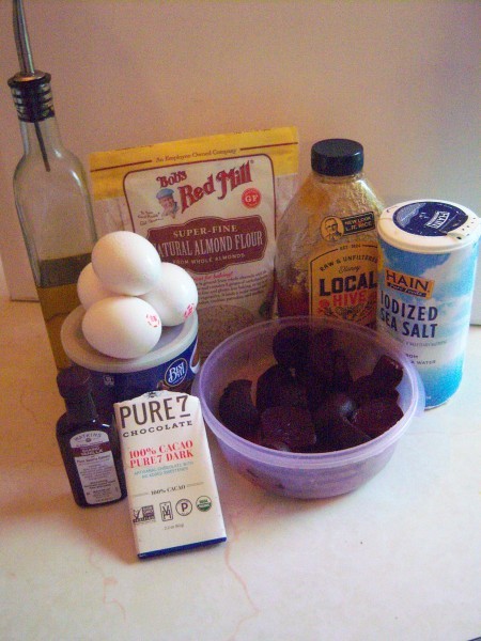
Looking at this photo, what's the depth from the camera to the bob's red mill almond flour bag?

896 millimeters.

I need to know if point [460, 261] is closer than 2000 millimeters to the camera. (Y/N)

Y.

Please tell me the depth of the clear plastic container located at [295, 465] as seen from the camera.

770 millimeters.

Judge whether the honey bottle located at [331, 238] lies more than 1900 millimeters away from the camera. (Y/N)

N.

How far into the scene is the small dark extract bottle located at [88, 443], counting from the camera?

780 millimeters.

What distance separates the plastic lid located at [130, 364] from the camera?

815 millimeters.

